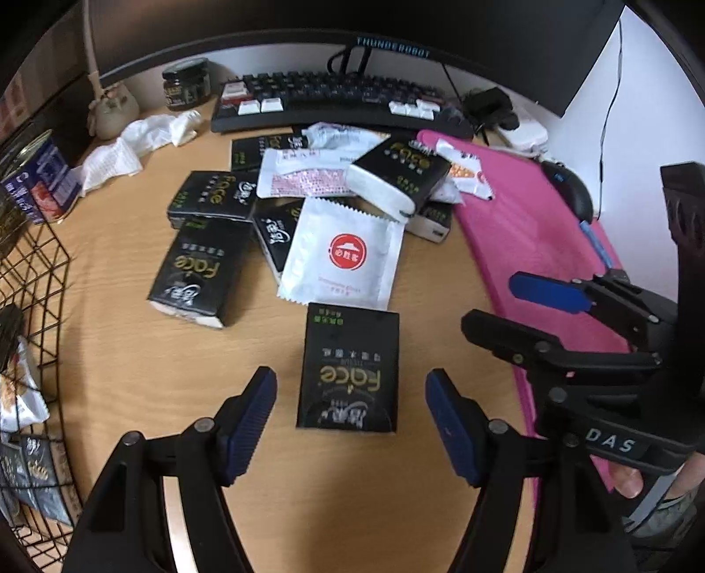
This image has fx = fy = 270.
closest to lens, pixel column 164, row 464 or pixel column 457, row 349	Pixel column 164, row 464.
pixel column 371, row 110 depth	0.238m.
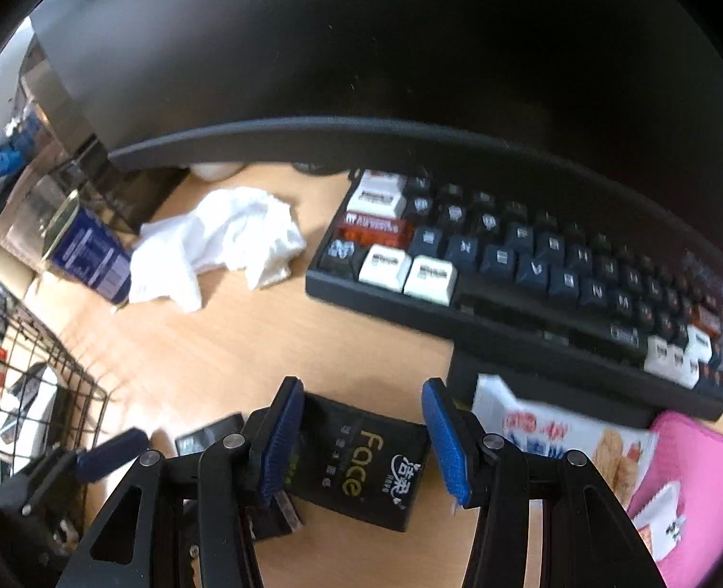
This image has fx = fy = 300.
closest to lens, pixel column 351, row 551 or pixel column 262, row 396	Pixel column 351, row 551.
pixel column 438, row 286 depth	0.132m.
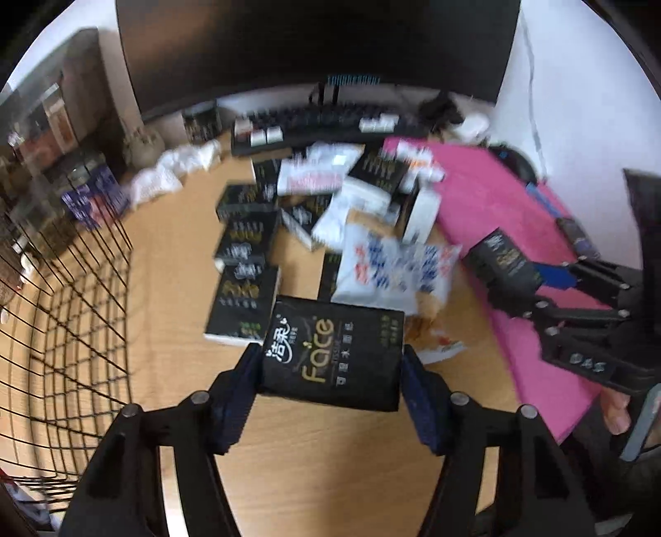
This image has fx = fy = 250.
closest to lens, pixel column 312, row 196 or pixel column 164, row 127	Pixel column 312, row 196.
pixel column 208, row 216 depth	0.248m.
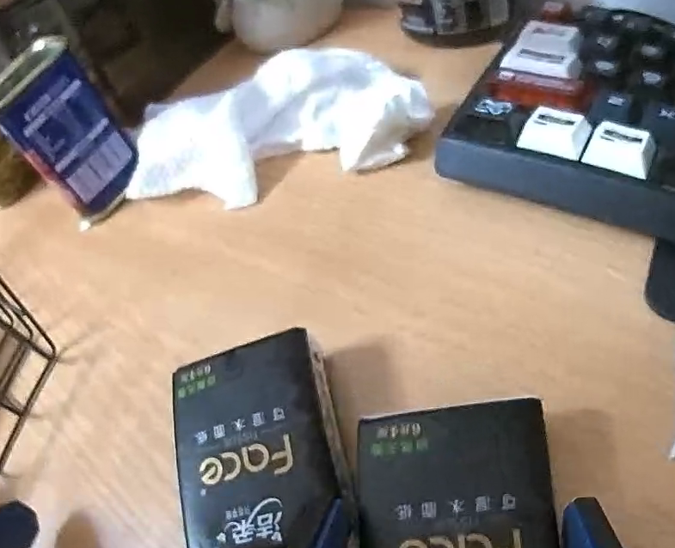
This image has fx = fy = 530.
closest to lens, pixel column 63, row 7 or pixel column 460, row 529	Pixel column 460, row 529.
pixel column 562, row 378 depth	0.138m.
